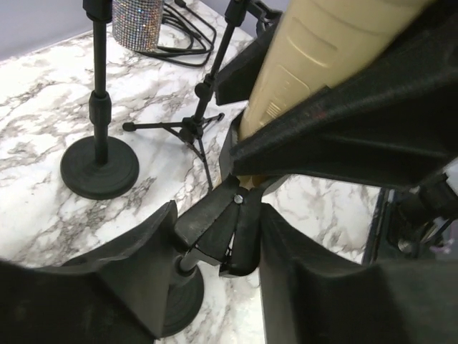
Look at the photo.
What is the distance between the camera and the clip at (222, 229)? roughly 13 cm
